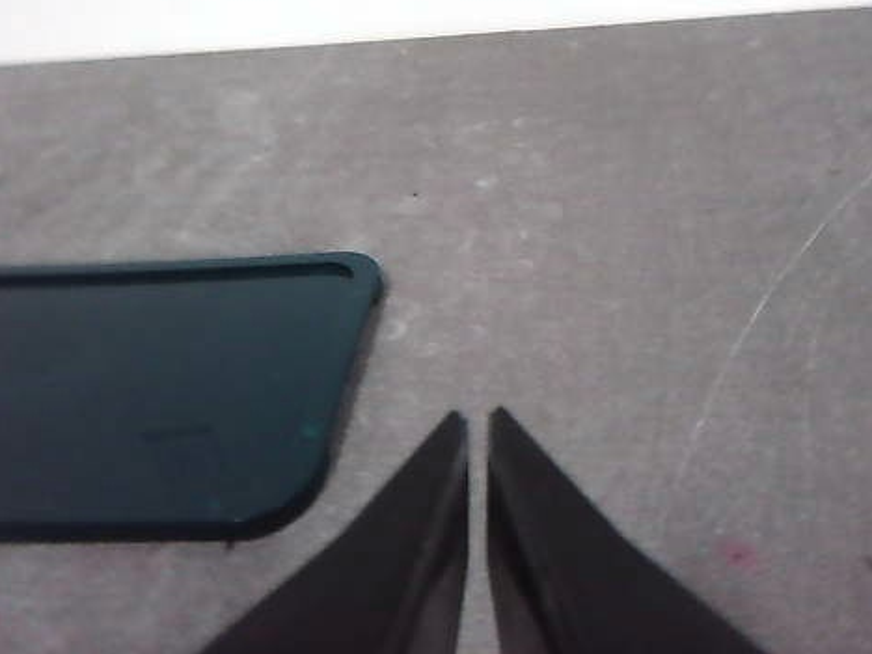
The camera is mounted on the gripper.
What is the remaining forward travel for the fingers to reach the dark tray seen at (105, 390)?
7.5 in more.
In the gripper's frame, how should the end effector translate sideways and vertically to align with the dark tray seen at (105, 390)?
Move the gripper 5.9 in left and 4.3 in down.
